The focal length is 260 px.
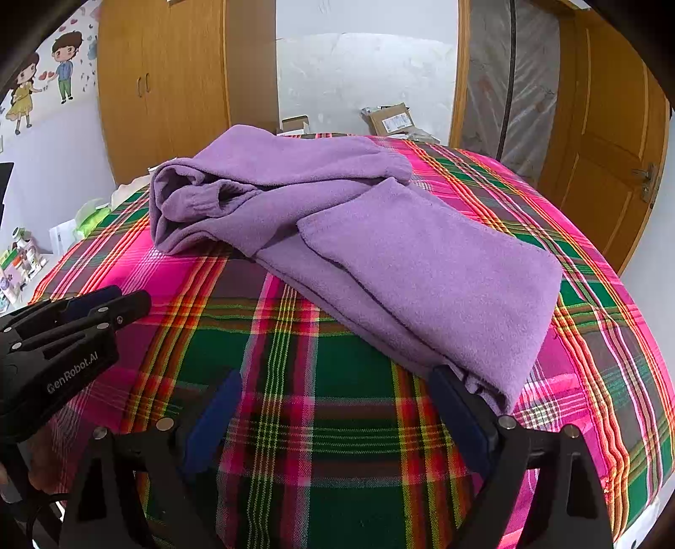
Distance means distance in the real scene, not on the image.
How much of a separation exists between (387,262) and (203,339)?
118 millimetres

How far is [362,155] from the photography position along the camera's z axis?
22.4 cm

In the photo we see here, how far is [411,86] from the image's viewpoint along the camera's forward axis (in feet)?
3.177

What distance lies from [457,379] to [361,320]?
0.199 ft

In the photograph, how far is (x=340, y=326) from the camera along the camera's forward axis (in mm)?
144

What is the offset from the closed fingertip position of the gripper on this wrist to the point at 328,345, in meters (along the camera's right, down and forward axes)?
(-0.005, -0.011, 0.006)

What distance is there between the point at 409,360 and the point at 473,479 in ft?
0.227

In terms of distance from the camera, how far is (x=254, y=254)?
0.185m

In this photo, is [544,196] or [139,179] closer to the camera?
[139,179]

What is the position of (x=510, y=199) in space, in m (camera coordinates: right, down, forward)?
(0.258, -0.143, 0.298)

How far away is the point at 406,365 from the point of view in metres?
0.122

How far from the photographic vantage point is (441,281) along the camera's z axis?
137mm

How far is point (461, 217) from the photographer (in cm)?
18.0

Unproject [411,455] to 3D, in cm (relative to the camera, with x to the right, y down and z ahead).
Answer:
(3.2, 6.8, 9.2)

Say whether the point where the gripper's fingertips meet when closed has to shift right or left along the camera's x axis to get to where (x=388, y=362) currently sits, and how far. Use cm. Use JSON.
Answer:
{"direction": "right", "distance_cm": 2.6}

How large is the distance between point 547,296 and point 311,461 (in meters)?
0.160

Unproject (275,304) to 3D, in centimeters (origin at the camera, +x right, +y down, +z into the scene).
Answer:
(-3.7, 0.5, 15.6)

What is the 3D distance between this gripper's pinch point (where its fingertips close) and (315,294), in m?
0.049

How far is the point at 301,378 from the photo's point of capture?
12.1cm

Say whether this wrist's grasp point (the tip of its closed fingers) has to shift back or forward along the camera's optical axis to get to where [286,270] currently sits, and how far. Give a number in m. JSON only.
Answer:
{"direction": "forward", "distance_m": 0.040}

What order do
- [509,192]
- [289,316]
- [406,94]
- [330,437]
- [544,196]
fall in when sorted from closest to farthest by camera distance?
[330,437] → [289,316] → [509,192] → [406,94] → [544,196]

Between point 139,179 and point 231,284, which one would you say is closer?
point 231,284

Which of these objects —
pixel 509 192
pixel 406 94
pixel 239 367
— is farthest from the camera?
pixel 406 94

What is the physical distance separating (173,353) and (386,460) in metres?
0.127

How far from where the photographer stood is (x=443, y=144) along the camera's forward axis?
3.788 ft
